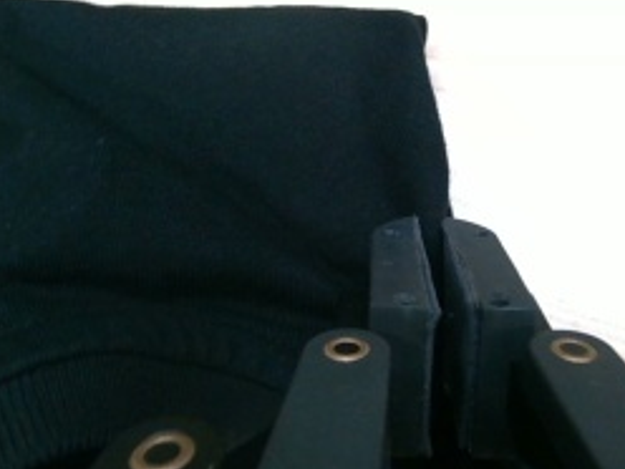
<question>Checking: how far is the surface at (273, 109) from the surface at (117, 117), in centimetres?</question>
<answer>~4.0 cm</answer>
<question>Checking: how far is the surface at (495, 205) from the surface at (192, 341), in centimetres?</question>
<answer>~8.9 cm</answer>
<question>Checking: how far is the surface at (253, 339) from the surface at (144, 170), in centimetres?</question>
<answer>~5.3 cm</answer>
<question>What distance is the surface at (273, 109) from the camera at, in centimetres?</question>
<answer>~14.6 cm</answer>
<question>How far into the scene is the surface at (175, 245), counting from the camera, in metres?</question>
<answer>~0.122 m</answer>
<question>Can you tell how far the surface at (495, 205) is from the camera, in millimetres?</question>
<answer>~149 mm</answer>
